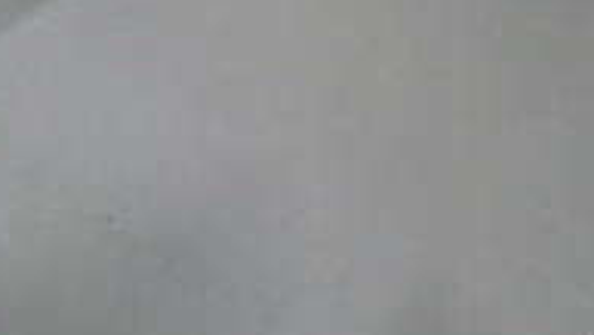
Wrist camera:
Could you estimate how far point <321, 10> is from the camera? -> The depth is 22.7 centimetres.
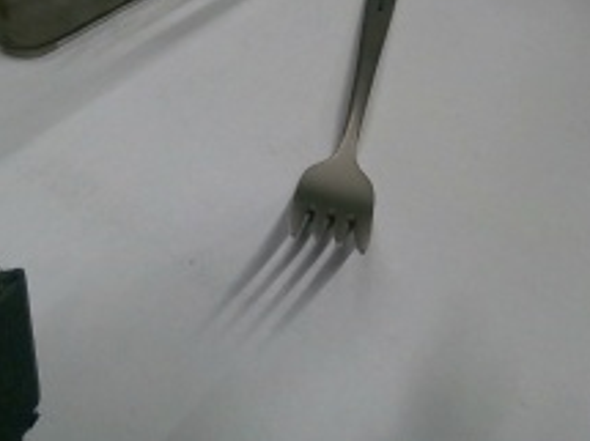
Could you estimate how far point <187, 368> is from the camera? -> The depth is 13.7 centimetres.
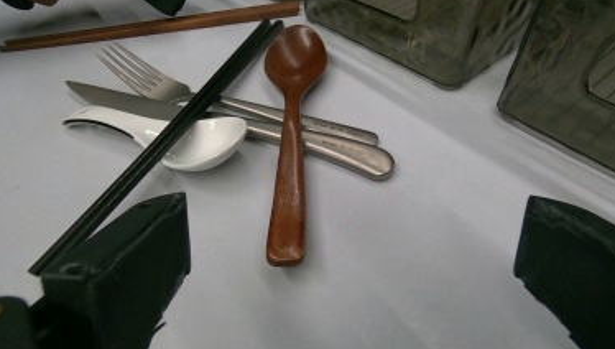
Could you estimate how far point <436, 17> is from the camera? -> The depth is 20.0 centimetres.
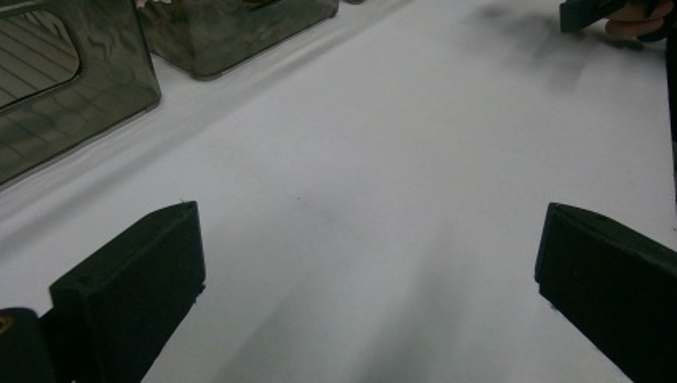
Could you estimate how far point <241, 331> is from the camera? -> The depth is 12.1 centimetres.
